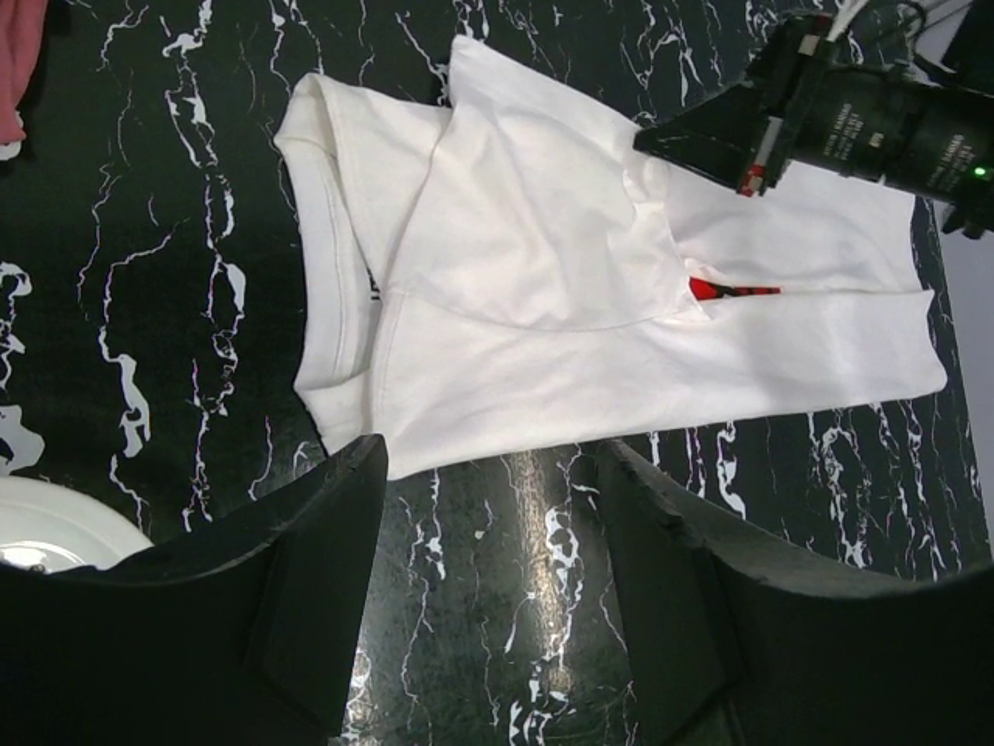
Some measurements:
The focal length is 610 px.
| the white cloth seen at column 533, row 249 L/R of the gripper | right |
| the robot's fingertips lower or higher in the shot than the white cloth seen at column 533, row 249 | lower |
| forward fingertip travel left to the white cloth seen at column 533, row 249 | 25.8 centimeters |
